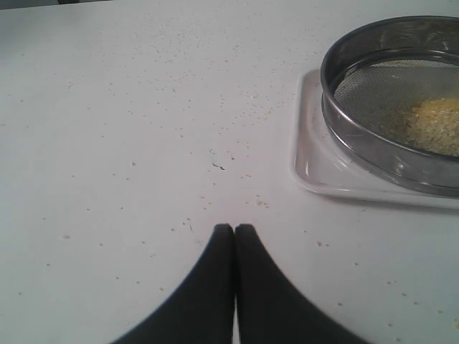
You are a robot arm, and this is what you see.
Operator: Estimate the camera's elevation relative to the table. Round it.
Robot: The camera is 24 centimeters above the table.
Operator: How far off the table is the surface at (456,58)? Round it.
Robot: Measured up from the table, the surface at (456,58) is at 2 centimeters.
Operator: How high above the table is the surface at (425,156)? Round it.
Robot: Measured up from the table, the surface at (425,156) is at 5 centimeters.
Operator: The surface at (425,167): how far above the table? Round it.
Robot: Measured up from the table, the surface at (425,167) is at 4 centimeters.
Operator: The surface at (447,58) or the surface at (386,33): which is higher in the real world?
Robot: The one that's higher is the surface at (386,33).
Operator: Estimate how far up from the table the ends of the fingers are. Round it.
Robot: The fingertips are 13 centimeters off the table.
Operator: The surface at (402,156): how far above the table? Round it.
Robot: Relative to the table, the height of the surface at (402,156) is 4 centimeters.
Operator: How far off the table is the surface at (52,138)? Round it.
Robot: Measured up from the table, the surface at (52,138) is at 0 centimeters.
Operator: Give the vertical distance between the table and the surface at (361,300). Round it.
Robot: Relative to the table, the height of the surface at (361,300) is 0 centimeters.
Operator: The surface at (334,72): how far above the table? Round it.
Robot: The surface at (334,72) is 3 centimeters above the table.
